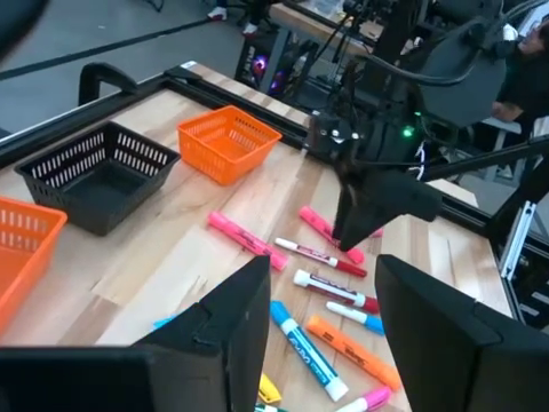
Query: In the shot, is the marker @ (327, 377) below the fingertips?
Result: yes
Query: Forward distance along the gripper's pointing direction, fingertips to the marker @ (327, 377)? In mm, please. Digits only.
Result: 193
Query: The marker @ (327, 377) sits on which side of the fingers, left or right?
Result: right
